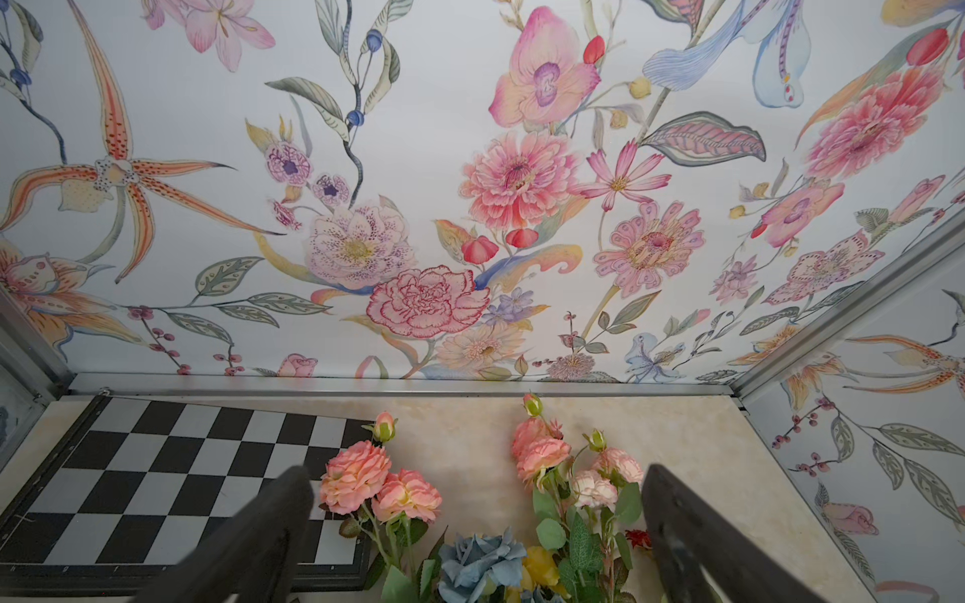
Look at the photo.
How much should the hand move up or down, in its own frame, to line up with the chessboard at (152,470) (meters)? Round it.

down: 0.22 meters

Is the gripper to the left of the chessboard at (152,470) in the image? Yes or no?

no

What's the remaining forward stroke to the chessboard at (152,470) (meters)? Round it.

0.17 meters

